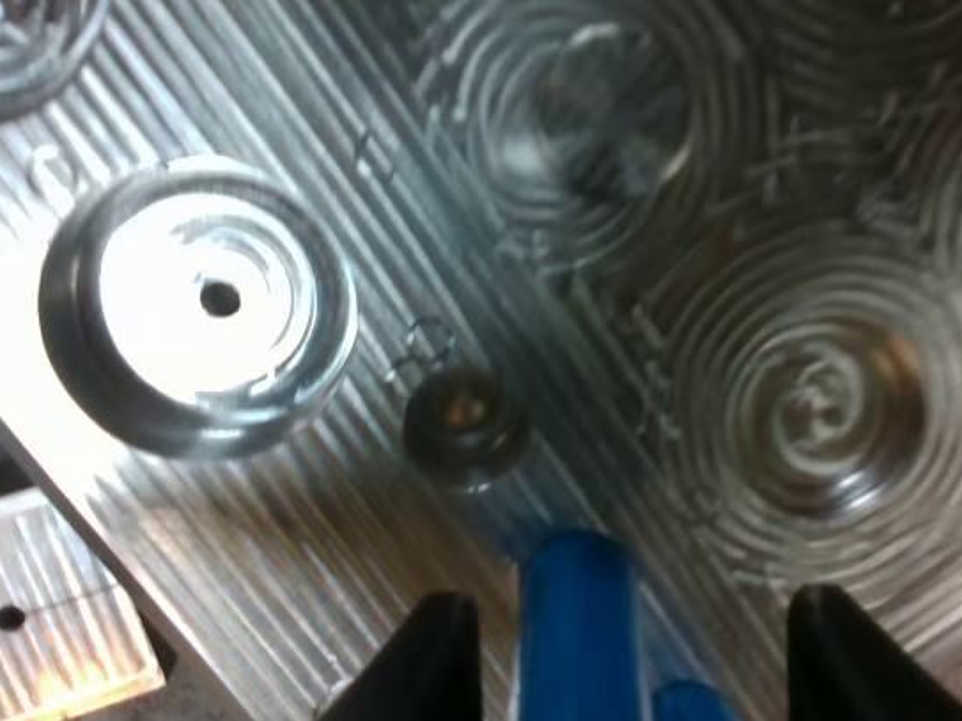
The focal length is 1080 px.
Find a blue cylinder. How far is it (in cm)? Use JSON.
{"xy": [581, 702], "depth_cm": 12.2}
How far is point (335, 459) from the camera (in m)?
0.15
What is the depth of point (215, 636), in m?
0.16
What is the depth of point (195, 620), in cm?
15.6
